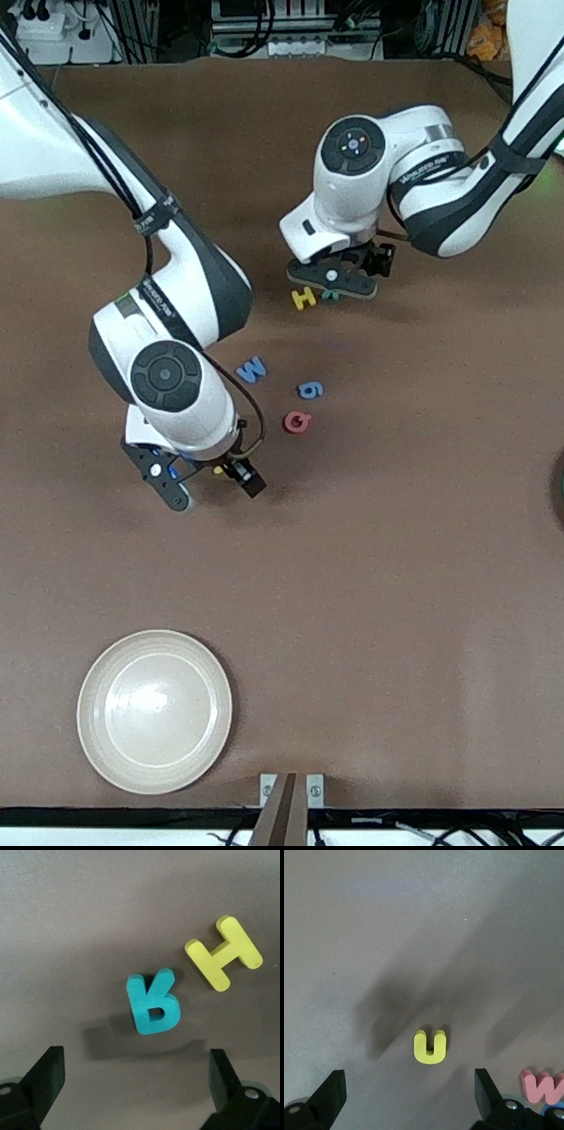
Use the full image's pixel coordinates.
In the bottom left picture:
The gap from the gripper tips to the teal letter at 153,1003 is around 4.3 cm.
